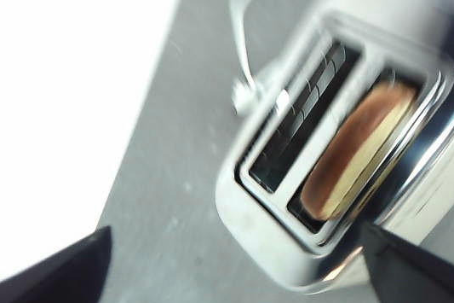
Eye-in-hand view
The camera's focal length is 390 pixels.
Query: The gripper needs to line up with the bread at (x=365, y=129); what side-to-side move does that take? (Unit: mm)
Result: My estimate is 85 mm right.
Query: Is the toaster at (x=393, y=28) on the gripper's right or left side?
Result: Should be right.
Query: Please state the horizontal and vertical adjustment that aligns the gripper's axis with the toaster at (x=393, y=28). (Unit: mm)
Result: The gripper should go 114 mm right and 60 mm up.
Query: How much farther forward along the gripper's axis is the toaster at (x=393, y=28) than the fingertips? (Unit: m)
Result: Close to 0.185 m.
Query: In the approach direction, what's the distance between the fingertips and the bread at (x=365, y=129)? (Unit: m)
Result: 0.131 m from the fingertips.
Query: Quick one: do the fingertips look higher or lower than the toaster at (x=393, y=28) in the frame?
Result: The fingertips are lower in the frame.
